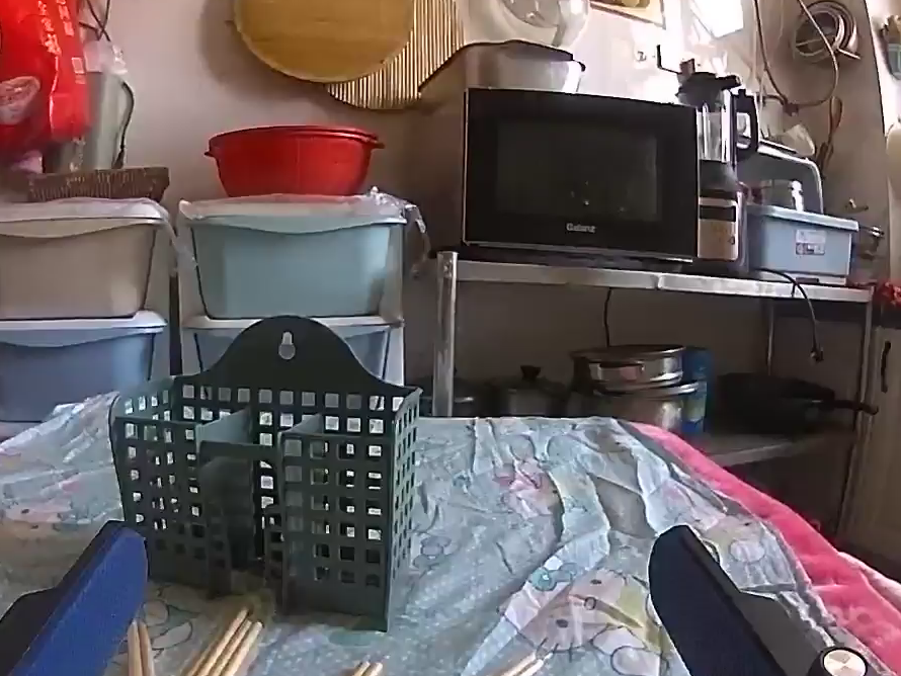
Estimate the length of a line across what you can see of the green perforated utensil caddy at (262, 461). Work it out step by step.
Physical size ≈ 17.1 cm
Edges: (239, 592), (289, 317)
Size in pixels = sqrt((289 - 239)^2 + (592 - 317)^2) = 280 px
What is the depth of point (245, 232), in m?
0.851
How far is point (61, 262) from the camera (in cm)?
81.9
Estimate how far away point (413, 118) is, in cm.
124.2
